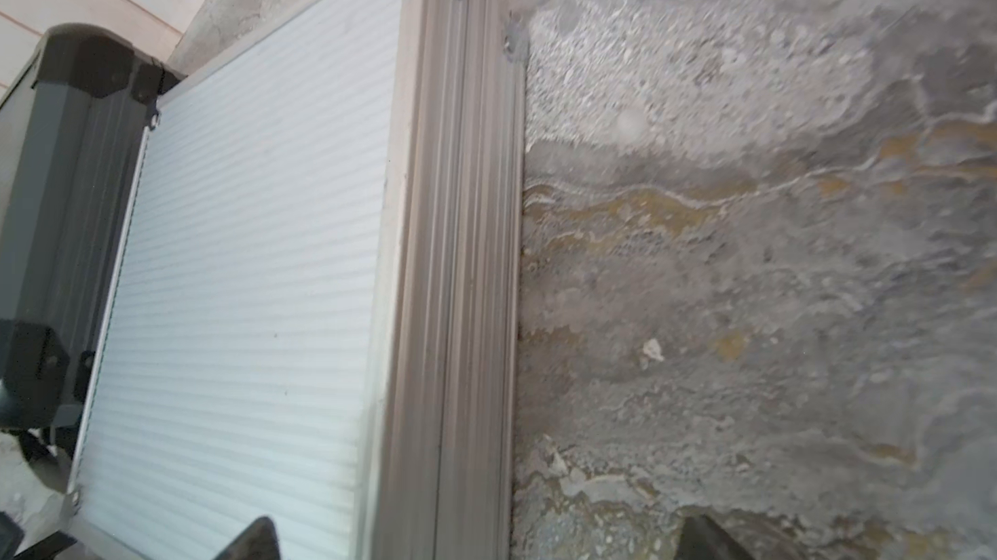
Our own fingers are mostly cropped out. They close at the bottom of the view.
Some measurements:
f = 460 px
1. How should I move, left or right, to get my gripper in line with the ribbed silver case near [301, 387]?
Left
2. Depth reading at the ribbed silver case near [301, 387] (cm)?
13.6 centimeters
